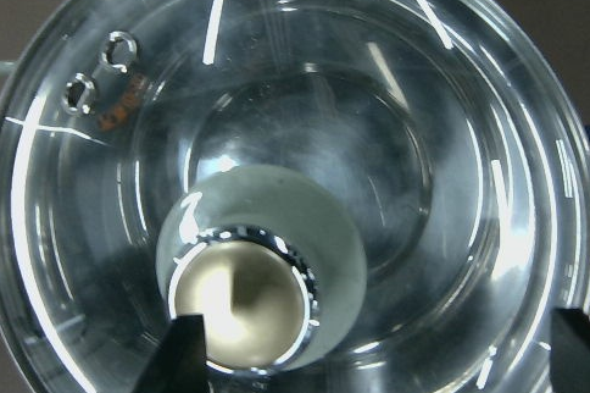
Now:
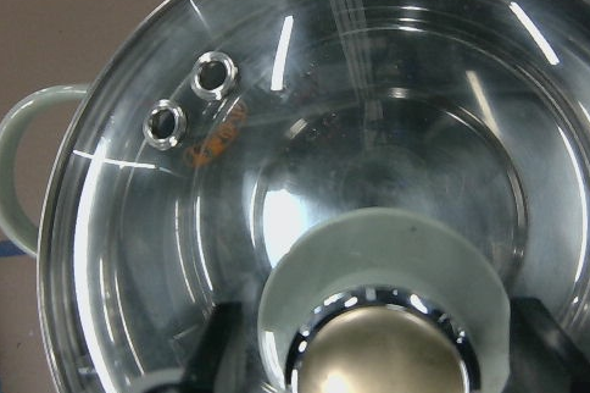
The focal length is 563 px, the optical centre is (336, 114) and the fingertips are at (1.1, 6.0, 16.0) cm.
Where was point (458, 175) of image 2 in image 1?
[369, 141]
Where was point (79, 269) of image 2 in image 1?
[17, 220]
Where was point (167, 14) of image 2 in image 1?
out of view
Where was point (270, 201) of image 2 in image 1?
[203, 162]
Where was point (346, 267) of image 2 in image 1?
[225, 210]
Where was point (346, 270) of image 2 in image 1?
[225, 211]
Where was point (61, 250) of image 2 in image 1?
out of view
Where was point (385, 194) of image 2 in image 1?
[304, 157]
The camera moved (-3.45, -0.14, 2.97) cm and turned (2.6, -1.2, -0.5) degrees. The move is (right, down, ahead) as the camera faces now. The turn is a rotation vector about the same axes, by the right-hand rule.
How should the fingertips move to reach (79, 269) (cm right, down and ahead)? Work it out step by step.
Match in image 1: (17, 220)
Lens distortion: small
Corrected for the turn = (17, 220) rotated by (-2.6, 1.2, 0.5) degrees = (28, 243)
Parallax in x = 28 − 79 = -51 px
Pixels from centre = 28 − 336 = -308 px
Depth = (focal length × move right − pixels from centre × move ahead) ÷ parallax = (563 × (-3.45) − (-308) × 2.97) ÷ (-51) = (-1942.35 − (-914.76)) ÷ (-51) = -1027.59 ÷ (-51) = 20.1 cm
Right of the camera = (x − centre x) × depth ÷ focal length = (79 − 336) × 20.1 ÷ 563 = -9.2 cm
Down from the camera = (y − centre y) × depth ÷ focal length = (269 − 114) × 20.1 ÷ 563 = 5.5 cm
From the fingertips = (right, down, depth) − fingertips = (-9.2, 5.5, 20.1) − (1.1, 6.0, 16.0) = (-10.3, -0.5, 4.1) cm
Between the fingers? no
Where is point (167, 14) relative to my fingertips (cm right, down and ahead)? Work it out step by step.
Match in image 1: out of view, so can't triangulate
Depth ≈ 19.9 cm
Right of the camera = (x − centre x) × depth ÷ focal length = (167 − 336) × 19.9 ÷ 563 = -6.0 cm
Down from the camera = (y − centre y) × depth ÷ focal length = (14 − 114) × 19.9 ÷ 563 = -3.5 cm
From the fingertips = (right, down, depth) − fingertips = (-6.0, -3.5, 19.9) − (1.1, 6.0, 16.0) = (-7.1, -9.5, 3.9) cm
Between the fingers? no
